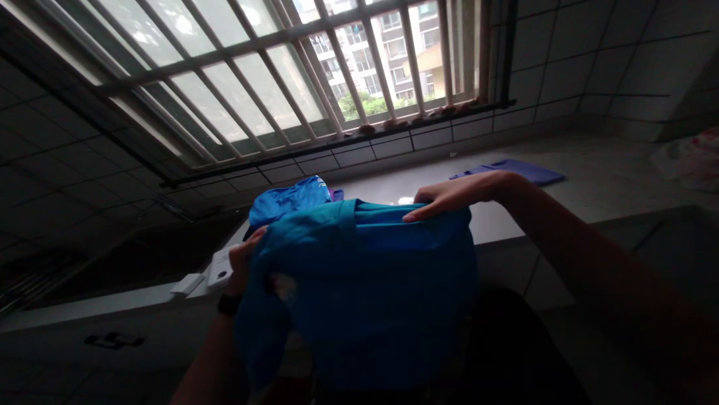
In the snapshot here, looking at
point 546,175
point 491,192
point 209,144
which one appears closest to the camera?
point 491,192

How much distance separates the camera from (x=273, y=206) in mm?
556

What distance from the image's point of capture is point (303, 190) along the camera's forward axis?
60.0 centimetres

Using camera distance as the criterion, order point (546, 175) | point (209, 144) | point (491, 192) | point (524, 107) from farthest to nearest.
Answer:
point (209, 144), point (524, 107), point (546, 175), point (491, 192)

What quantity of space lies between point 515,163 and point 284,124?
30.99 inches

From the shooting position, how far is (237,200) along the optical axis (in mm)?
939

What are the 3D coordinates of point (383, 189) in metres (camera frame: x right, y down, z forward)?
(0.082, -0.060, 0.699)

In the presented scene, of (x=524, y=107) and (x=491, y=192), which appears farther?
(x=524, y=107)

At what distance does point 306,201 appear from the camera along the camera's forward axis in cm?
55.9

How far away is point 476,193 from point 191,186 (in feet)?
3.350

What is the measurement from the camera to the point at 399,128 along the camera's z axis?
71.4 cm

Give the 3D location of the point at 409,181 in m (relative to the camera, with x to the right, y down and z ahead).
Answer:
(0.176, -0.097, 0.710)

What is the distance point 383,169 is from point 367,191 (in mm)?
173

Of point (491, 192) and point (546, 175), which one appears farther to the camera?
point (546, 175)

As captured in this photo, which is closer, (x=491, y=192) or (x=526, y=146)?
(x=491, y=192)

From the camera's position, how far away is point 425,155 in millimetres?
778

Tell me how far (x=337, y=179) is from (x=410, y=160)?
0.299 metres

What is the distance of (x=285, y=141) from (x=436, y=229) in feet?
2.388

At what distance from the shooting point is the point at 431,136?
734mm

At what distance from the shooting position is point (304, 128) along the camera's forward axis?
73.0 centimetres

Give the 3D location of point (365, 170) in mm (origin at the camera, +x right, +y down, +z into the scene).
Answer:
(26, -170, 815)

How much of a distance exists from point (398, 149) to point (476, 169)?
29.8 cm

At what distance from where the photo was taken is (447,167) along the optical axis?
28.80 inches
